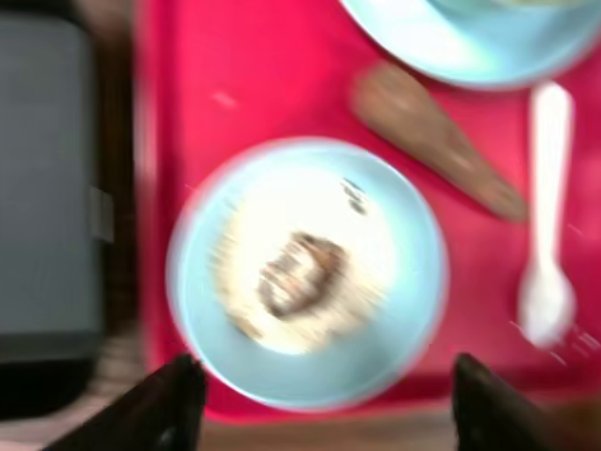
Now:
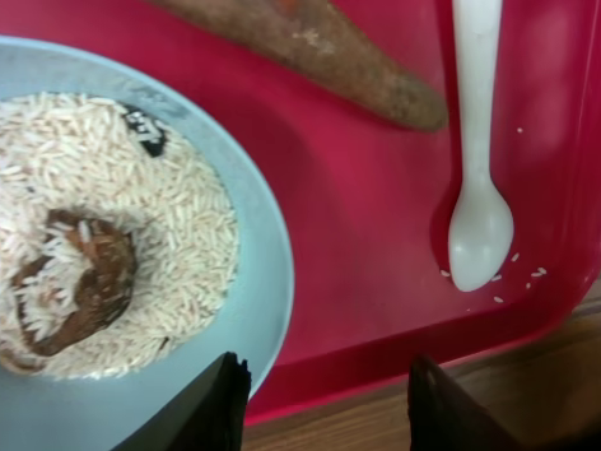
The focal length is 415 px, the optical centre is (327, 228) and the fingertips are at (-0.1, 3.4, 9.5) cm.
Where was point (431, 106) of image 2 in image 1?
[517, 203]
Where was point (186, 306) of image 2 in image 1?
[355, 313]
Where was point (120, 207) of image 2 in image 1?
[336, 241]
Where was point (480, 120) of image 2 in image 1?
[547, 218]
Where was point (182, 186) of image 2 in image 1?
[371, 235]
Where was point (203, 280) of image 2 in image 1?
[369, 297]
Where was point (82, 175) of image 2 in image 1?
[321, 218]
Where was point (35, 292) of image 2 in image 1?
[282, 281]
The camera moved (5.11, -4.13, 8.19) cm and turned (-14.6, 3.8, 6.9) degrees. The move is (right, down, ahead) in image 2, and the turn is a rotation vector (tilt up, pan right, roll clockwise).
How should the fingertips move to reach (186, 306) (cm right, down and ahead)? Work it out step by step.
In image 1: (355, 313)
Lens distortion: small
Without the rotation = (355, 313) rotated by (14.6, -3.8, -6.9) degrees = (331, 204)
Shift in x = 331 − 186 = 145 px
Pixels from centre = 331 − 327 = 4 px
Depth = (focal length × move right − pixels from centre × move ahead) ÷ shift = (415 × 5.11 − 4 × 8.19) ÷ 145 = (2120.65 − 32.76) ÷ 145 = 2087.89 ÷ 145 = 14.4 cm
Right of the camera = (x − centre x) × depth ÷ focal length = (186 − 327) × 14.4 ÷ 415 = -4.9 cm
Down from the camera = (y − centre y) × depth ÷ focal length = (306 − 228) × 14.4 ÷ 415 = 2.7 cm
Offset = (right, down, depth) − fingertips = (-4.9, 2.7, 14.4) − (-0.1, 3.4, 9.5) = (-4.8, -0.7, 4.9) cm
Between the fingers? no
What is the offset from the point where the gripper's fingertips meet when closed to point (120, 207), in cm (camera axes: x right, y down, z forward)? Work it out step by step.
In image 1: (336, 241)
Lens distortion: small
Without the rotation = (336, 241) rotated by (14.6, -3.8, -6.9) degrees = (303, 134)
Shift in x = 303 − 120 = 183 px
Pixels from centre = 303 − 327 = -24 px
Depth = (focal length × move right − pixels from centre × move ahead) ÷ shift = (415 × 5.11 − (-24) × 8.19) ÷ 183 = (2120.65 − (-196.56)) ÷ 183 = 2317.21 ÷ 183 = 12.7 cm
Right of the camera = (x − centre x) × depth ÷ focal length = (120 − 327) × 12.7 ÷ 415 = -6.3 cm
Down from the camera = (y − centre y) × depth ÷ focal length = (207 − 228) × 12.7 ÷ 415 = -0.6 cm
Offset = (right, down, depth) − fingertips = (-6.3, -0.6, 12.7) − (-0.1, 3.4, 9.5) = (-6.2, -4.0, 3.2) cm
Between the fingers? no
